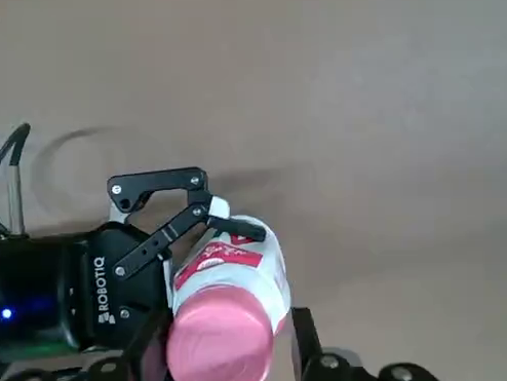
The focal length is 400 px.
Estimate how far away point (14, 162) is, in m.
0.34
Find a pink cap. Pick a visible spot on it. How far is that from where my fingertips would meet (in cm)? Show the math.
Where the fingertips would meet: at (233, 322), depth ≈ 15.6 cm
Pink cap: at (220, 341), depth ≈ 14.1 cm
Forward = object depth - fingertip depth = 14.1 - 15.6 = -1.5 cm
Right of the fingertips ≈ -0.4 cm
Down from the fingertips ≈ 0.2 cm
Distance = √(forward² + right² + down²) = √((-1.5)² + (-0.4)² + 0.2²) = 1.6 cm
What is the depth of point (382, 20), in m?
0.35
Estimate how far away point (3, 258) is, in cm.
23.1
